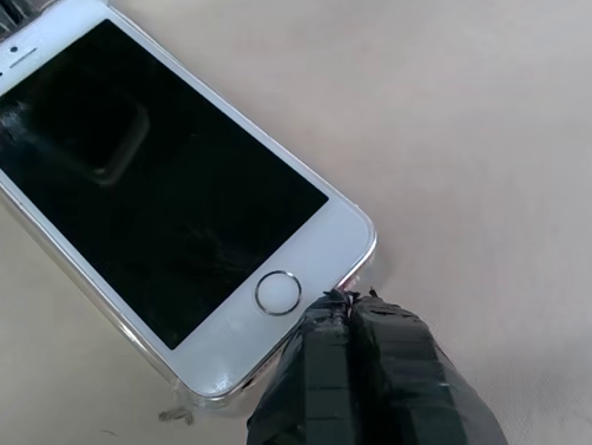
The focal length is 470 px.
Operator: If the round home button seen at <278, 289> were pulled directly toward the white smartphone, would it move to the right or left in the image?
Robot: Left.
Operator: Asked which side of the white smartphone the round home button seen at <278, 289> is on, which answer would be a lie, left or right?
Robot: Left.
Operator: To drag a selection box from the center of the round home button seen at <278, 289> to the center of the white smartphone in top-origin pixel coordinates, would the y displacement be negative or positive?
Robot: Negative.
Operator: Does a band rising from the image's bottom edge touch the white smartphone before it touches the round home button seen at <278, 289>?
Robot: No.
